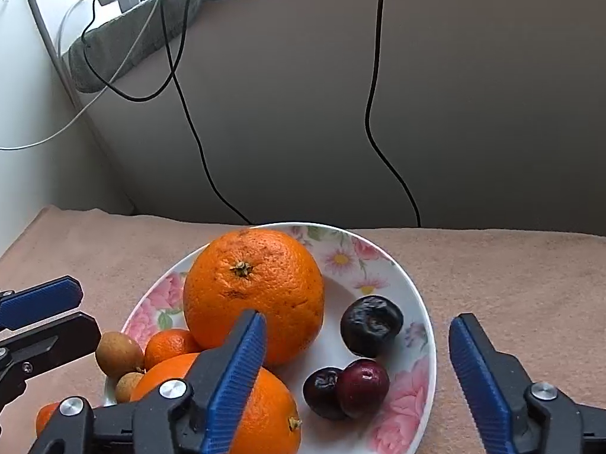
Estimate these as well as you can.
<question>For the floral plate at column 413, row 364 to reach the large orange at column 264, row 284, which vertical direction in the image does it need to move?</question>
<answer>Up.</answer>
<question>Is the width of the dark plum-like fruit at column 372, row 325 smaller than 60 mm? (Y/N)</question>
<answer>Y.</answer>
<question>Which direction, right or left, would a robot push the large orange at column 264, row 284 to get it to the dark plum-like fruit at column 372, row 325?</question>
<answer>Right.</answer>
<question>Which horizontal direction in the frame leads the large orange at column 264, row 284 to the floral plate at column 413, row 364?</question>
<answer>Right.</answer>
